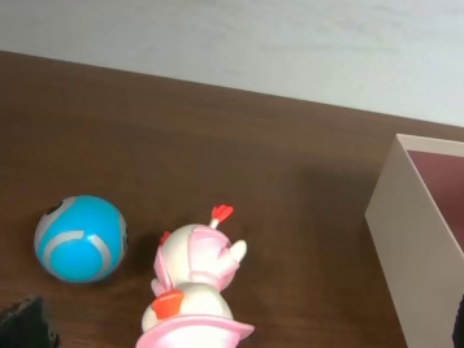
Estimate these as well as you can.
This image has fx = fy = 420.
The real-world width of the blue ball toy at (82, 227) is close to 5.6 centimeters.
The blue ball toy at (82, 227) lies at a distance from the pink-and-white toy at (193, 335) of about 10.0 centimeters.
